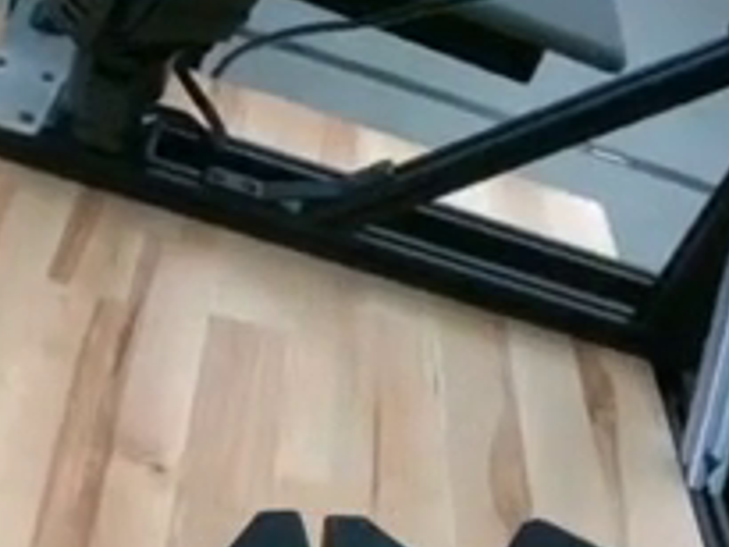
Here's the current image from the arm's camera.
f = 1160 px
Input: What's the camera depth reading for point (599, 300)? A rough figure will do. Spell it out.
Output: seventy-four centimetres
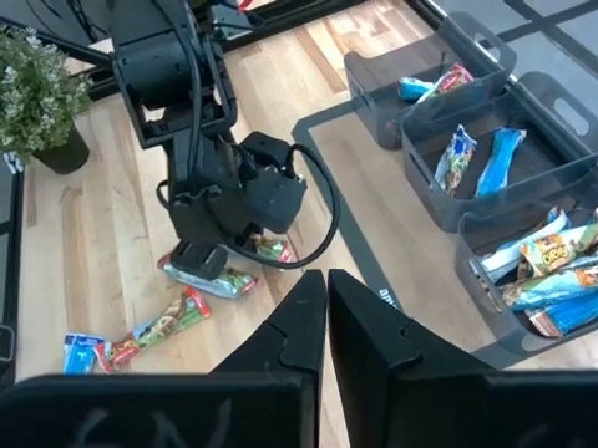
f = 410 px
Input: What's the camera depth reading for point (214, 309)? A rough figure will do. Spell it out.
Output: forty-eight centimetres
